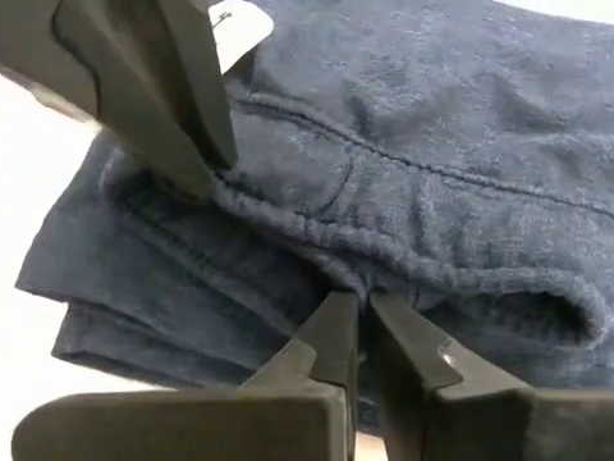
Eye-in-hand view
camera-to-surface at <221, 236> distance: 9.9cm
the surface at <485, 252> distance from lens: 8.7cm
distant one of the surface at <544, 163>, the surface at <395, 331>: The surface at <544, 163>
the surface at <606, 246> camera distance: 8.7cm
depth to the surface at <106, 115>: 7.1cm
